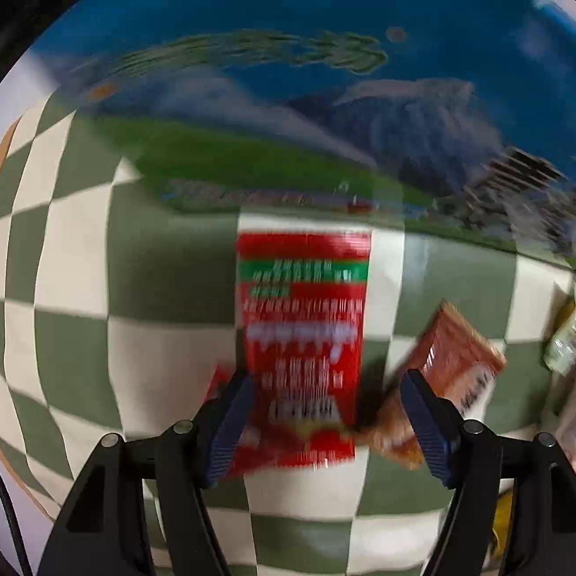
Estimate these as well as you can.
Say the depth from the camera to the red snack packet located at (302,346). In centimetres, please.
12 cm
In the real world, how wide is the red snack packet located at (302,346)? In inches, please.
2 in
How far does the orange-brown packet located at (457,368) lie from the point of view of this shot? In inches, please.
5 in
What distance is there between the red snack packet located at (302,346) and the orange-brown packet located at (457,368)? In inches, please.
3 in
